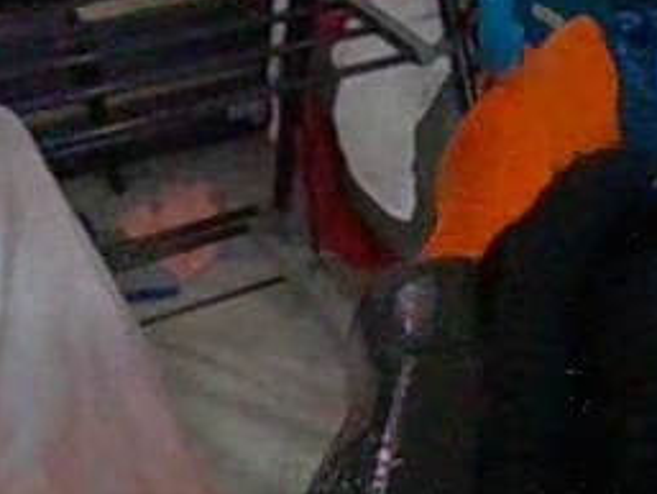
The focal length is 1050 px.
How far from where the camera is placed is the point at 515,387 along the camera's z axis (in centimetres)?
7.1

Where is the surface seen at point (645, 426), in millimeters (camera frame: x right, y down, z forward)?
(21, 12, 65)

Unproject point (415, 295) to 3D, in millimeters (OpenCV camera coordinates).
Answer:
(8, 4, 88)

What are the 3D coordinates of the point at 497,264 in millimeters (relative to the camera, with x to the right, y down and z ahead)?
(14, 2, 86)

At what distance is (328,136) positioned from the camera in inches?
47.09

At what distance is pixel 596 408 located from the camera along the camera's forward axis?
6.9 centimetres

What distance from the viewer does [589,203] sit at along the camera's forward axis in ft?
0.275

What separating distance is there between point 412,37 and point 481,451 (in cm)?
78.2

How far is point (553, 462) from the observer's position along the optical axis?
66 millimetres

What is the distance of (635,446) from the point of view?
64mm

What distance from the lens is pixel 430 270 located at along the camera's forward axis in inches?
3.60

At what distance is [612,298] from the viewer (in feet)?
0.254

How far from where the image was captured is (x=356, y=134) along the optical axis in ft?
3.484
